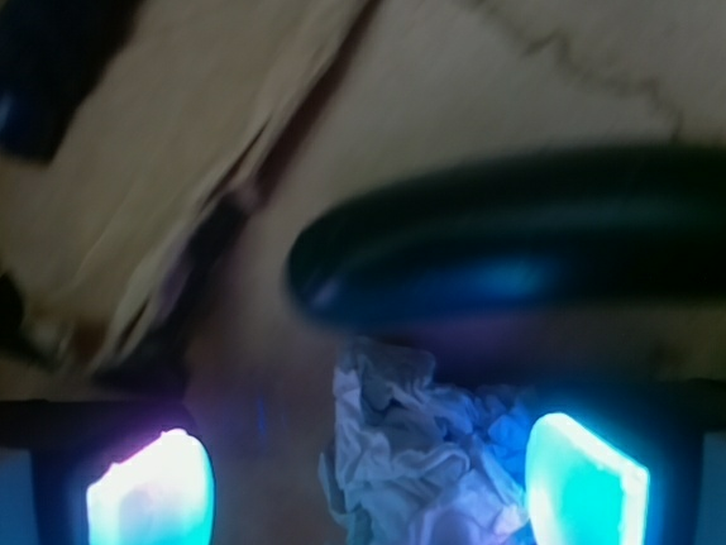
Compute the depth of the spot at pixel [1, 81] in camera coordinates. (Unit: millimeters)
About 74 millimeters.
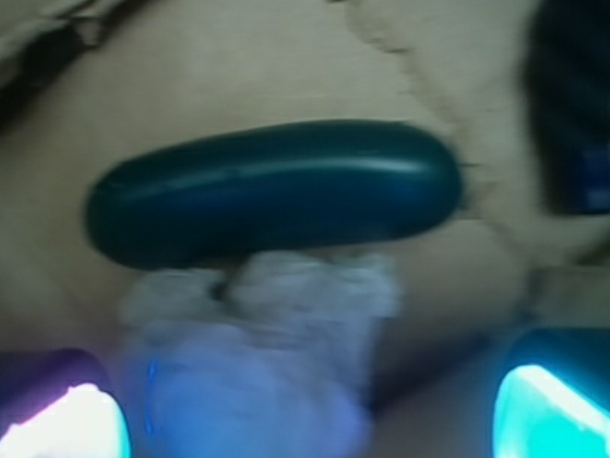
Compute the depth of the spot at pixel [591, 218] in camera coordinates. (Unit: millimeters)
About 111 millimeters.
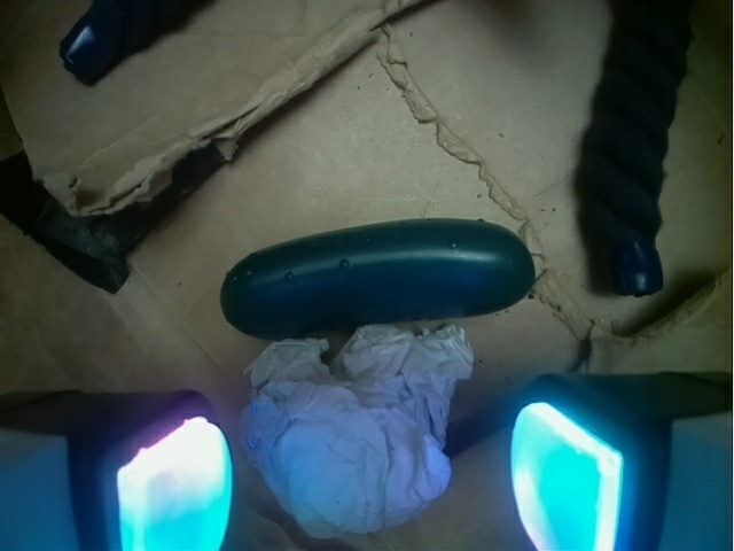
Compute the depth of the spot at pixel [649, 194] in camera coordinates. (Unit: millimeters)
About 85 millimeters.
